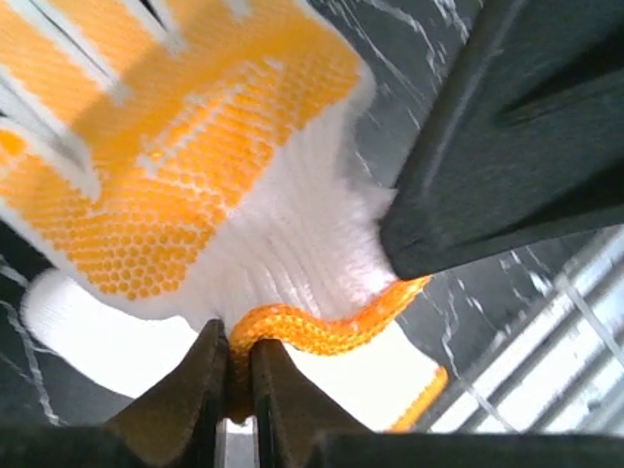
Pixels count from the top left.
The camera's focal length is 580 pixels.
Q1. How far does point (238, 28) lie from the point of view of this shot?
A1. It's about 224 mm away.

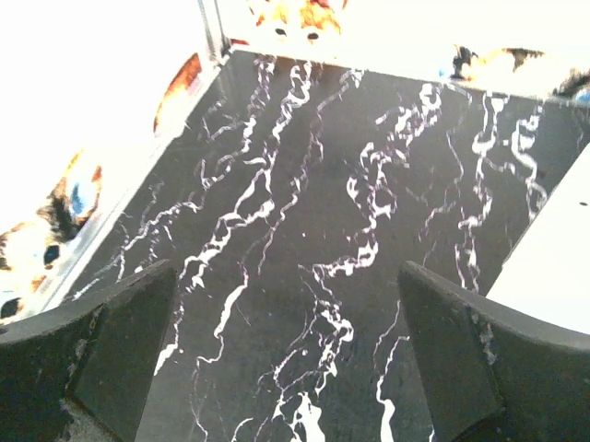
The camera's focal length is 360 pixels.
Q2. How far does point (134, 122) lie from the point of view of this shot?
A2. It's about 446 mm away.

